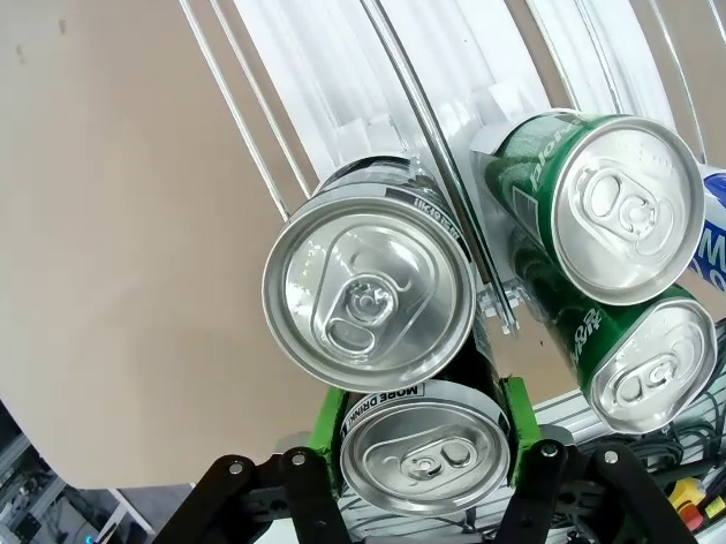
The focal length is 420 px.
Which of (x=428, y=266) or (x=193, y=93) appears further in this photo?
(x=193, y=93)

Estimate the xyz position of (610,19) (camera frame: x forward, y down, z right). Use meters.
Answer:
(0.181, -0.147, 0.144)

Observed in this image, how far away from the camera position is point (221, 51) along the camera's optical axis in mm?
218

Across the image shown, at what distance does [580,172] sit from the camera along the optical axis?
93 mm

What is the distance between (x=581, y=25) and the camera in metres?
0.186

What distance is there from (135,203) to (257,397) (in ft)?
0.551

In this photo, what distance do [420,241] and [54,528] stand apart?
3.052 m

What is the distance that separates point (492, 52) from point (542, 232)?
0.146 metres

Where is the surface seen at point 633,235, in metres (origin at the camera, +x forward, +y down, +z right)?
(0.094, -0.010, 0.071)

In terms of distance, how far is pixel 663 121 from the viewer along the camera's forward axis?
196 mm

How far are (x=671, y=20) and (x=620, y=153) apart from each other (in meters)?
0.205

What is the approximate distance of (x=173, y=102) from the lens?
0.231 meters

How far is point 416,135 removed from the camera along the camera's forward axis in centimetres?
21.9

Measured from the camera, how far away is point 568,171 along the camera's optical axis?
0.092 meters

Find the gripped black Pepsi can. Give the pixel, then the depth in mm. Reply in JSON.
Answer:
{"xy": [423, 453], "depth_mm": 111}

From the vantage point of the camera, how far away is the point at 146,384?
0.312 metres

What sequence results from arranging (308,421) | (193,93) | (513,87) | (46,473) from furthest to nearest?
(46,473), (308,421), (193,93), (513,87)

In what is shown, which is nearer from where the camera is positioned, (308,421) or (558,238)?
(558,238)
